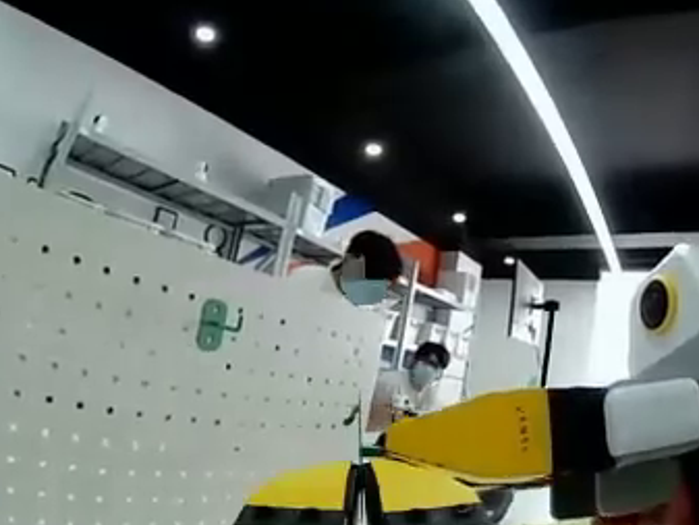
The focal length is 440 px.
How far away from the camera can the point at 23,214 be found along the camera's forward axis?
0.237 metres

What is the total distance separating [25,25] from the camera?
185.5 cm

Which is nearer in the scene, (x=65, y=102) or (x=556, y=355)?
(x=65, y=102)

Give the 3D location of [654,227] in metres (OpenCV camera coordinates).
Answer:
(3.421, -0.381, 4.051)

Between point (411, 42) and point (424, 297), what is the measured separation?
2.613 meters

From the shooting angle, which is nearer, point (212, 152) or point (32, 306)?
point (32, 306)

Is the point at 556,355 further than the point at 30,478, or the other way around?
the point at 556,355

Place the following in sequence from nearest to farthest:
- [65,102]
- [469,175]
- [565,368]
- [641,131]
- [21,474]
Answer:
[21,474] < [65,102] < [641,131] < [469,175] < [565,368]

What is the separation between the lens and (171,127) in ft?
9.083

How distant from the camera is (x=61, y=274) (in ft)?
0.853

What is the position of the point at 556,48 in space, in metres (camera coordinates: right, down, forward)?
(1.250, -1.284, 2.204)

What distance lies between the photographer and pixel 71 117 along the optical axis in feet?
7.230

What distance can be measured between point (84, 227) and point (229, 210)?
2.616 m

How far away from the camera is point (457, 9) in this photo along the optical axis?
6.966 ft

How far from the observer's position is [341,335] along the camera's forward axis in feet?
1.580

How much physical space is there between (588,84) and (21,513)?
124.13 inches

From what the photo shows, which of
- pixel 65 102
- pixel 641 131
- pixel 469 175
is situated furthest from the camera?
pixel 469 175

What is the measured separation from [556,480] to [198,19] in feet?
9.732

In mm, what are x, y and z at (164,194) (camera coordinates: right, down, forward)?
(-1185, -435, 2617)

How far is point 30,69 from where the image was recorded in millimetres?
1939

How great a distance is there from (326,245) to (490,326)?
3.001 meters

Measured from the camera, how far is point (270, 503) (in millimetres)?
85

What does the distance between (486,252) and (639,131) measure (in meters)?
2.966
